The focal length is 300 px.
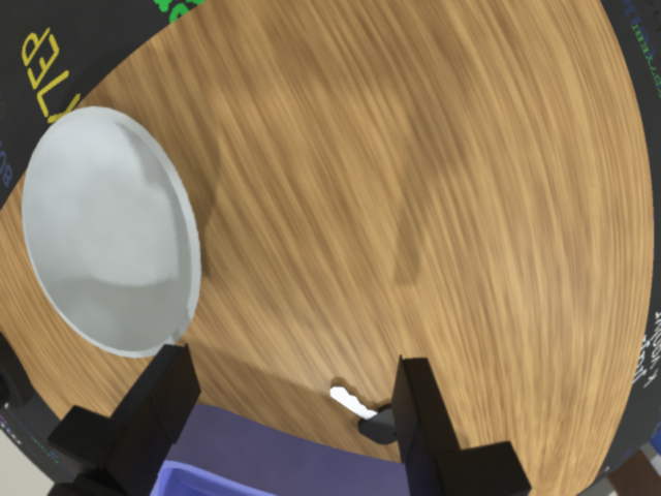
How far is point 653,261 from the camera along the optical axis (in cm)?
10.2

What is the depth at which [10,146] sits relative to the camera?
3.58 inches

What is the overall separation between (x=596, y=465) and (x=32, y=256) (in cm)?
47.2

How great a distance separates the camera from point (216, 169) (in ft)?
0.32

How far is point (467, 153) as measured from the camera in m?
0.09

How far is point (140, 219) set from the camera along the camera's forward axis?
9.8 centimetres

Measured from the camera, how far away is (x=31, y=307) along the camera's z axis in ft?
0.40

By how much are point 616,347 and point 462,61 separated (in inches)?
7.12

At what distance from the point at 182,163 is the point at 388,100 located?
7.3 cm

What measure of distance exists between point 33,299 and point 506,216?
0.810 ft

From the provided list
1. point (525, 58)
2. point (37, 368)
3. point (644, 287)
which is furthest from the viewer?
point (37, 368)

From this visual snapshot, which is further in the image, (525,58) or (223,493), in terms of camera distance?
(223,493)

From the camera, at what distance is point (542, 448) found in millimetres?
146

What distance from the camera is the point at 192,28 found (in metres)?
0.08

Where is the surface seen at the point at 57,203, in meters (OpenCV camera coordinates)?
(-0.115, -0.019, 0.091)

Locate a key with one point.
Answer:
(371,416)

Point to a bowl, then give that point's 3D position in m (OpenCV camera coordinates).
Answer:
[112,233], at (-0.087, -0.006, 0.100)

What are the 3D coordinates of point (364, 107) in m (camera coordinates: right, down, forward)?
(0.011, -0.044, 0.089)

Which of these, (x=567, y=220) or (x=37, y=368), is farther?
(x=37, y=368)
